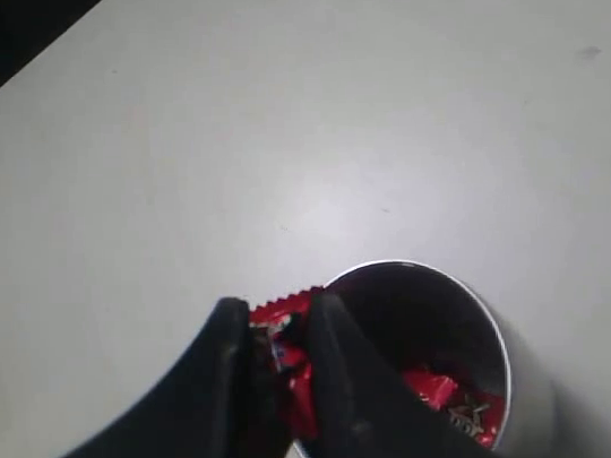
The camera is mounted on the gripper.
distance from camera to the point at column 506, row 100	272 mm
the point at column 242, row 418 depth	103 mm
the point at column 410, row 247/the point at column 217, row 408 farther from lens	the point at column 410, row 247
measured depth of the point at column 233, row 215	320 mm
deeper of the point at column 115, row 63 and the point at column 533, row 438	the point at column 115, row 63
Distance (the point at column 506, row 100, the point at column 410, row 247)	87 mm
